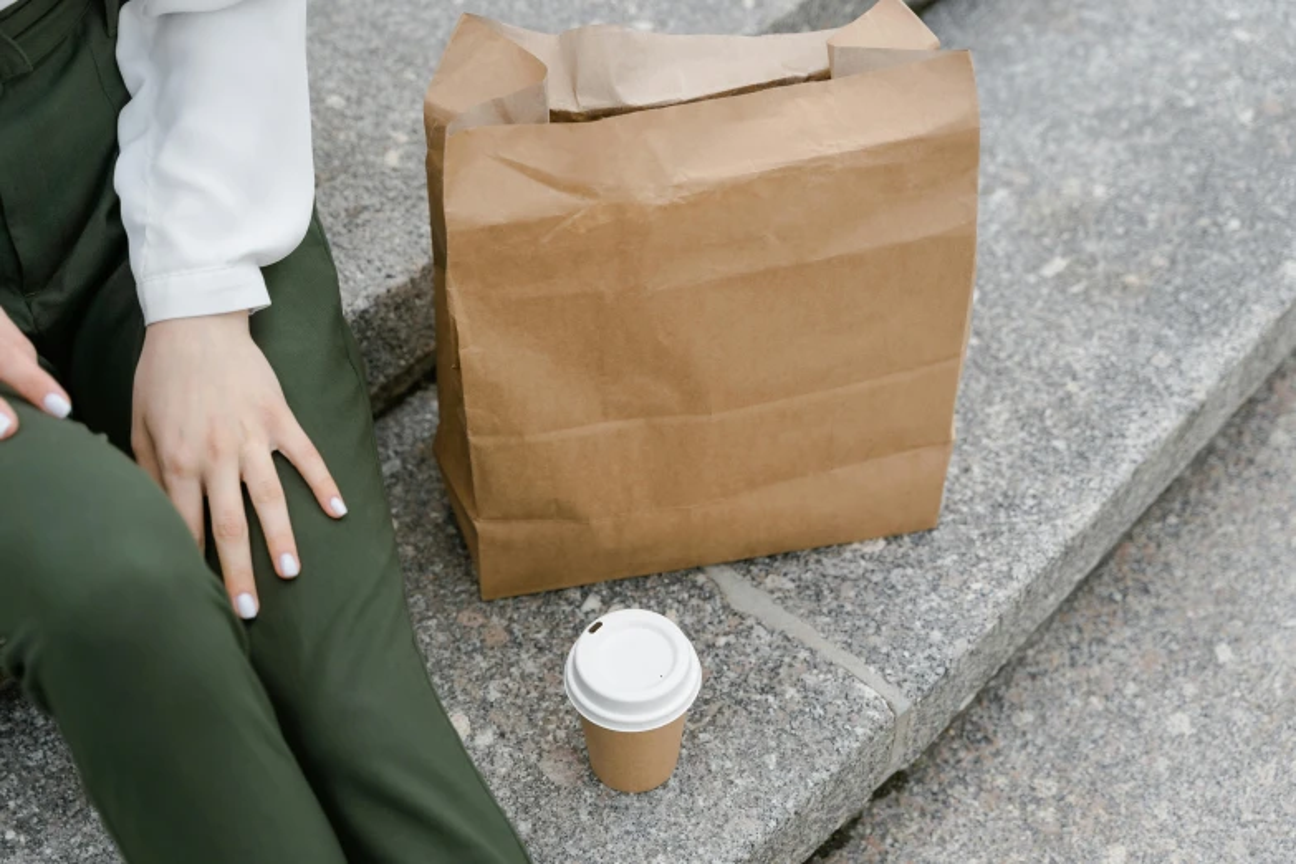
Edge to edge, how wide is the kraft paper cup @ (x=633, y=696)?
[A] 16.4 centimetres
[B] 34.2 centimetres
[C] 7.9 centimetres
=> C
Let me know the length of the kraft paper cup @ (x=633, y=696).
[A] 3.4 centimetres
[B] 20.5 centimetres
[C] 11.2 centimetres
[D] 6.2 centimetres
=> C
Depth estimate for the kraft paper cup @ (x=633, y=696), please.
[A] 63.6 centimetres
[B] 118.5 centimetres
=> B
